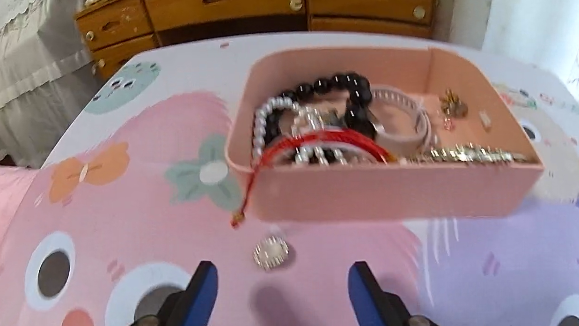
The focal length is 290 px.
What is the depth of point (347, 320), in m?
0.13
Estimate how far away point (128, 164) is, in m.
0.22
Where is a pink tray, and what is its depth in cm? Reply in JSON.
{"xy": [379, 191], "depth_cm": 13.7}
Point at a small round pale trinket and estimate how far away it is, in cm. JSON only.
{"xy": [272, 250], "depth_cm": 15.5}
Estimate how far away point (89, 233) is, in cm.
17.8
